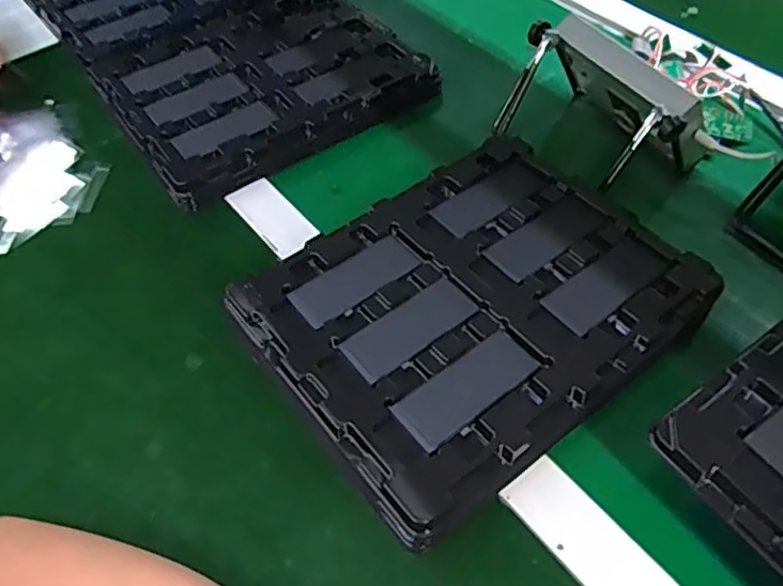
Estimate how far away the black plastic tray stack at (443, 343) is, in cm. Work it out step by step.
Edges: (372, 507), (697, 255)
Real size: about 29.2 cm
Size in the image = sqrt((697 - 372)^2 + (507 - 255)^2) = 411 px
Focal length: about 660 px
Distance from the camera = focal length * real size / size in the image = 660 * 29.2 / 411 = 46.9 cm
